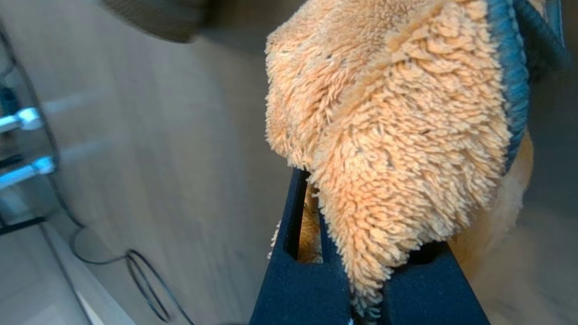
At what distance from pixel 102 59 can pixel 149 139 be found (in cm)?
12.6

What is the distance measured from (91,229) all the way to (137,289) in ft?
0.788

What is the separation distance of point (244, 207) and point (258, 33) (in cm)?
21.2

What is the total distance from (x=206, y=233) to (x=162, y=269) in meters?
0.280

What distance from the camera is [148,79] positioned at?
19.25 inches

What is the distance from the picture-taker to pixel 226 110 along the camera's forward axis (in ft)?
1.311

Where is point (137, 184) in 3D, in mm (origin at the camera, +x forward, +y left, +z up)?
(687, 253, -36)

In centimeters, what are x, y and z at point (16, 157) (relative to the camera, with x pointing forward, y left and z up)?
(145.4, 95.4, 1.7)

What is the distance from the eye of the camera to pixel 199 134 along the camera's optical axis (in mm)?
459

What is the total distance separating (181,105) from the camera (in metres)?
0.460

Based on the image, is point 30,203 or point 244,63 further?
point 30,203

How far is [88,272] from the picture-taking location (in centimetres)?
150.4

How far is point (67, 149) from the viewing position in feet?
3.066

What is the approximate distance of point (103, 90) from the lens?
23.98 inches

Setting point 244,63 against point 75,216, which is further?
point 75,216

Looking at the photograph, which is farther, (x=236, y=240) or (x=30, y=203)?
(x=30, y=203)

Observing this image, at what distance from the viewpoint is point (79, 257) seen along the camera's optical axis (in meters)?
1.493
